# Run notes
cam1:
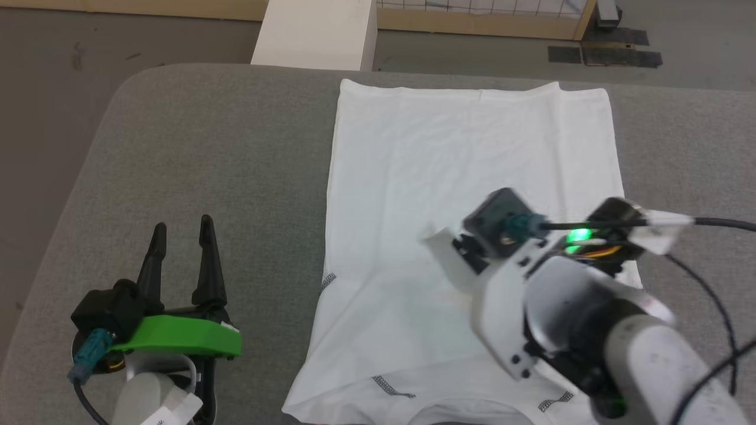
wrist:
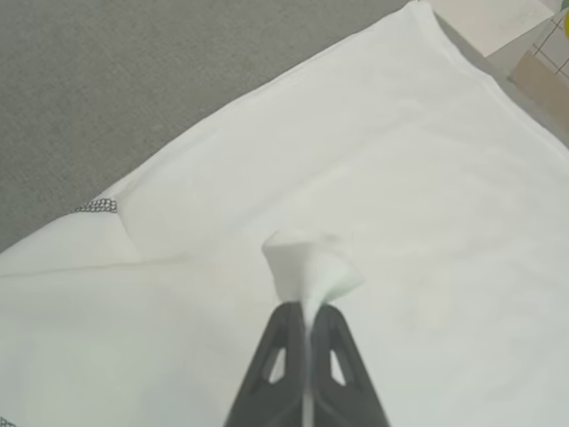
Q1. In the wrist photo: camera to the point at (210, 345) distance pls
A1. Around 25.6 centimeters.

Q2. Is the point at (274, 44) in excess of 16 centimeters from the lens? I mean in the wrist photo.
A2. Yes.

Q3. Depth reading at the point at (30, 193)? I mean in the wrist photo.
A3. Around 28.5 centimeters.

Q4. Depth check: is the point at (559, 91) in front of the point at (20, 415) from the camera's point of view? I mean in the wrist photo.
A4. No.

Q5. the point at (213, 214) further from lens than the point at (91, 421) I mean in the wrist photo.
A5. Yes.

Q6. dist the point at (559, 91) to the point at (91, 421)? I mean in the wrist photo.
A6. Around 90.9 centimeters.

